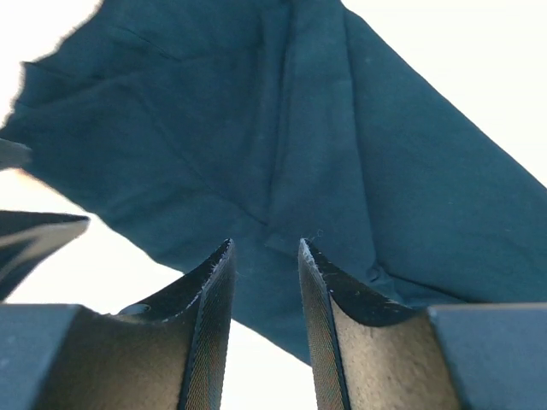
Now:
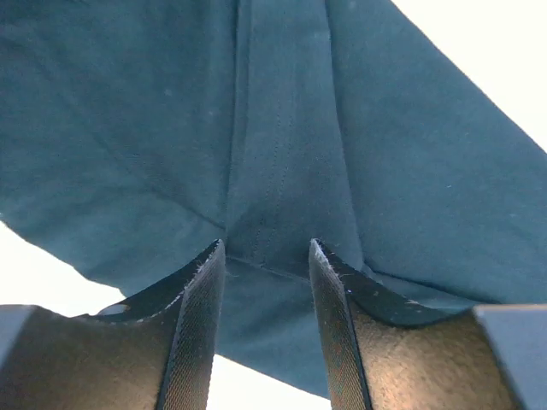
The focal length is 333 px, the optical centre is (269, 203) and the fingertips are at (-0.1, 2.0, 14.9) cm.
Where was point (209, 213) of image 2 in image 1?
[257, 213]
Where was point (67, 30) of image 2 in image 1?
[161, 78]
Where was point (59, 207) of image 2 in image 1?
[143, 204]
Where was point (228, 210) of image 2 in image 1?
[270, 211]
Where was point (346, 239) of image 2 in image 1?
[362, 243]
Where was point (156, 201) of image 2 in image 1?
[217, 201]
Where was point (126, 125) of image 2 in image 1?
[198, 144]
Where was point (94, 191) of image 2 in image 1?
[171, 192]
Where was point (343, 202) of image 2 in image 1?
[360, 212]
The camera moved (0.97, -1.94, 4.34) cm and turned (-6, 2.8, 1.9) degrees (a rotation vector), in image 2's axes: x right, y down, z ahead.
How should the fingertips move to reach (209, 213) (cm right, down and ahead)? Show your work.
Match in image 1: (257, 213)
Lens distortion: small
Without the rotation = (257, 213) rotated by (6, -2.8, -1.9) degrees = (240, 179)
Parallax in y = 179 - 213 = -34 px
Pixels from centre = 179 - 203 = -24 px
Depth = (focal length * move down - pixels from centre * move ahead) / parallax = (333 * (-1.94) - (-24) * 4.34) / (-34) = (-646.02 - (-104.16)) / (-34) = -541.86 / (-34) = 15.9 cm
Right of the camera = (x - centre x) * depth / focal length = (209 - 269) * 15.9 / 333 = -2.9 cm
Down from the camera = (y - centre y) * depth / focal length = (213 - 203) * 15.9 / 333 = 0.5 cm
From the fingertips = (right, down, depth) - fingertips = (-2.9, 0.5, 15.9) - (-0.1, 2.0, 14.9) = (-2.8, -1.5, 1.0) cm
Between the fingers? no
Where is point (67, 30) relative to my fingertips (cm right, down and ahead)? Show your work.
Match in image 1: (161, 78)
Lens distortion: small
Without the rotation = (161, 78) rotated by (6, -2.8, -1.9) degrees = (132, 38)
Parallax in x = 132 - 67 = 65 px
Pixels from centre = 132 - 269 = -137 px
Depth = (focal length * move right - pixels from centre * move ahead) / parallax = (333 * 0.97 - (-137) * 4.34) / 65 = (323.01 - (-594.58)) / 65 = 917.59 / 65 = 14.1 cm
Right of the camera ≈ -8.7 cm
Down from the camera ≈ -7.5 cm
From the fingertips = (right, down, depth) - fingertips = (-8.7, -7.5, 14.1) - (-0.1, 2.0, 14.9) = (-8.6, -9.5, -0.8) cm
Between the fingers? no
